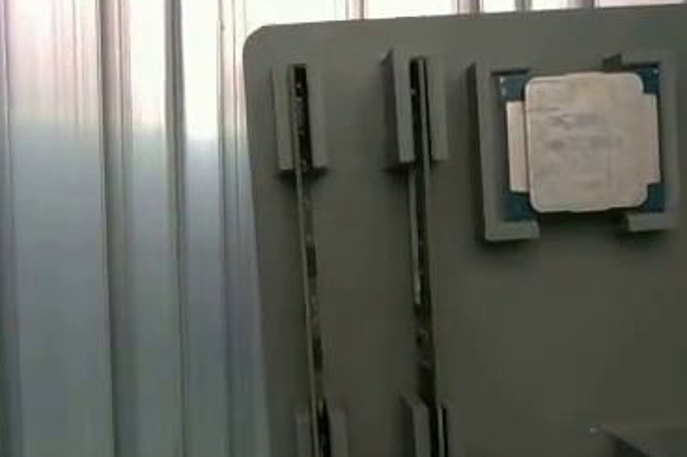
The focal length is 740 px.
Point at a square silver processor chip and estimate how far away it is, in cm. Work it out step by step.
Location: (581, 129)
Opposite edges: (509, 145), (658, 139)
Span in the image = √((658 - 509)² + (145 - 139)²) = 149 px
Real span ≈ 4.8 cm
Distance = focal length · real span / span in the image = 740 · 4.8 / 149 = 23.8 cm
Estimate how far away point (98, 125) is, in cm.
24.6
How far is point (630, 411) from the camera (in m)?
0.249
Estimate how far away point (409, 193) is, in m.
0.236
